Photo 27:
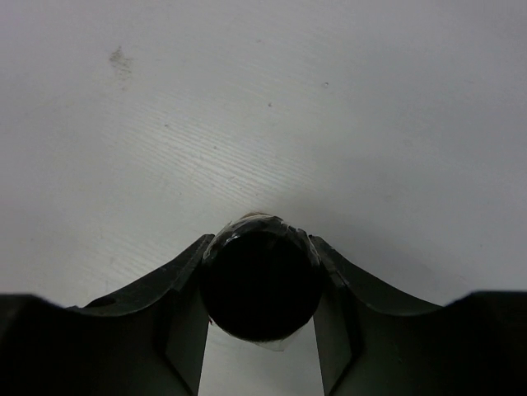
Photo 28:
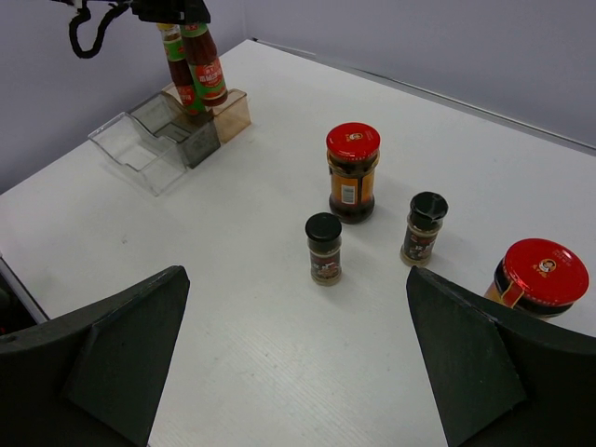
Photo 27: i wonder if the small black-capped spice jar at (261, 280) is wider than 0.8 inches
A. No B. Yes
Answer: B.
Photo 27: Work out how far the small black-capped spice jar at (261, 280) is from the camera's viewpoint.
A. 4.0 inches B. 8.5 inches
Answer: A.
